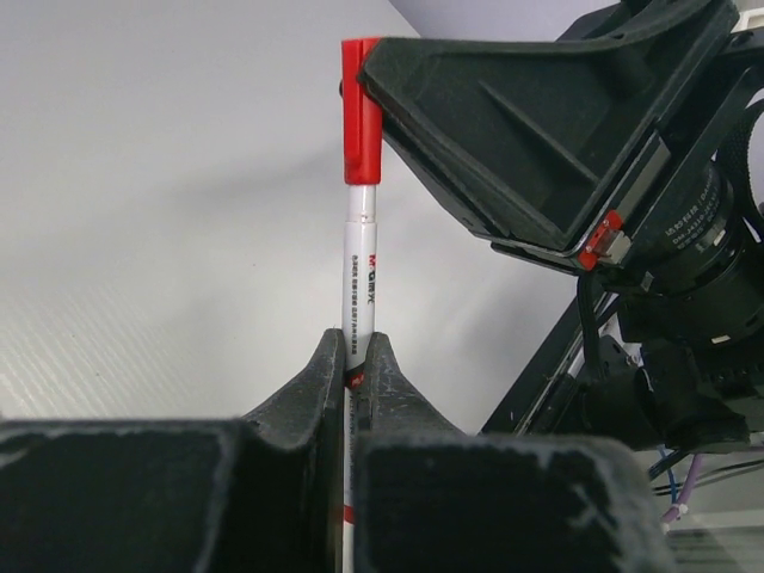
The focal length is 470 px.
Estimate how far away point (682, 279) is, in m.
0.187
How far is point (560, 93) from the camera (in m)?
0.141
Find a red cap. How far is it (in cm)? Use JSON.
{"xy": [362, 112], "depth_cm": 12.6}
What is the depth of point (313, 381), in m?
0.102
